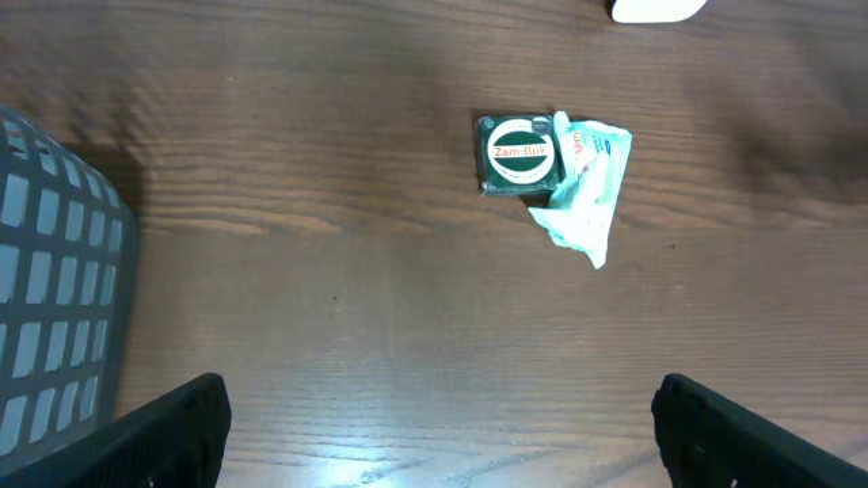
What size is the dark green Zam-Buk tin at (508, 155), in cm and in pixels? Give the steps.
Actual size ≈ 6.5 cm
Edge pixels: (477, 157), (556, 153)
Size in pixels = √((556 - 477)² + (157 - 153)²) = 79 px
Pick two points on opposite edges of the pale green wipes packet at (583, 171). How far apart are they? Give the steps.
Actual size ≈ 10.9 cm
Edge pixels: (564, 246), (597, 122)
Size in pixels = √((597 - 564)² + (246 - 122)²) = 128 px
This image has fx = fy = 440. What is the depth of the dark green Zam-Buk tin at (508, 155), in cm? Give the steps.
Depth = focal length × actual size / size in pixels = 440 × 6.5 / 79 = 36.2 cm
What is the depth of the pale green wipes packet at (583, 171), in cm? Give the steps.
Depth = focal length × actual size / size in pixels = 440 × 10.9 / 128 = 37.5 cm
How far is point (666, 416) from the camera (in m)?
0.09
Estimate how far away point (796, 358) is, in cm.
38.3
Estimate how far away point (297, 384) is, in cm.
34.1
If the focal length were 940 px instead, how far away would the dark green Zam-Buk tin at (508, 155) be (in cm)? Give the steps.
Depth = focal length × actual size / size in pixels = 940 × 6.5 / 79 = 77.3 cm
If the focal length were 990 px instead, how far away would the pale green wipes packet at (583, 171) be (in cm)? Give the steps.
Depth = focal length × actual size / size in pixels = 990 × 10.9 / 128 = 84.3 cm
